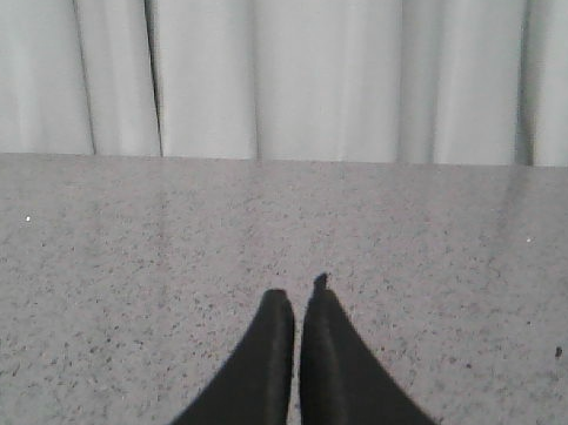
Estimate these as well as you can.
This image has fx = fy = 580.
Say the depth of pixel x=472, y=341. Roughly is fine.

Approximately 340 mm

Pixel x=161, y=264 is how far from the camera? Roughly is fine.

Approximately 418 mm

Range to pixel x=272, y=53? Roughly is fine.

Approximately 619 mm

